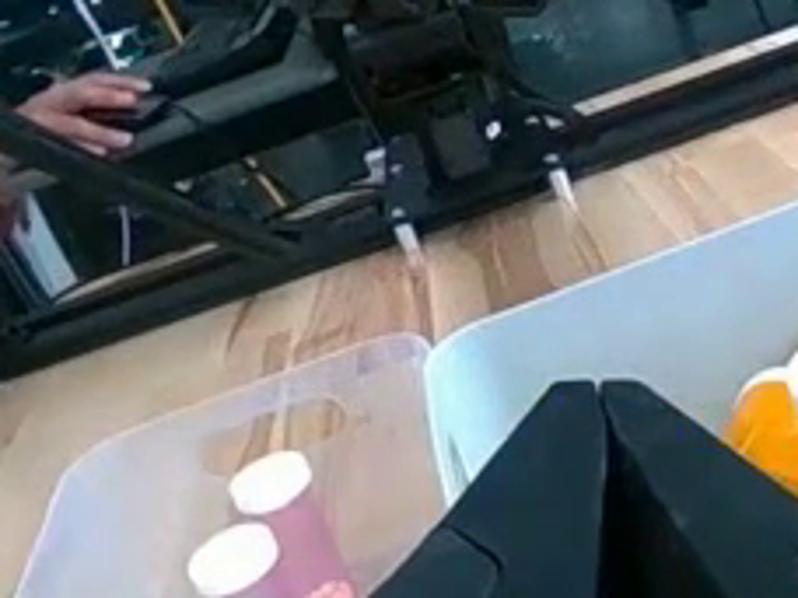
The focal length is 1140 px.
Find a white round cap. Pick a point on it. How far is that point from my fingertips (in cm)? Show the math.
Where the fingertips would meet: pixel (614, 428), depth ≈ 10.9 cm
White round cap: pixel (236, 561), depth ≈ 34.5 cm
Forward = object depth − fingertip depth = 34.5 − 10.9 = 23.6 cm
Right of the fingertips ≈ -9.2 cm
Down from the fingertips ≈ 8.1 cm
Total distance = √(forward² + right² + down²) = √(23.6² + (-9.2)² + 8.1²) = 26.6 cm
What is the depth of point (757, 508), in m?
0.077
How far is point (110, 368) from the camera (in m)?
0.722
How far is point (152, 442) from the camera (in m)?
0.409
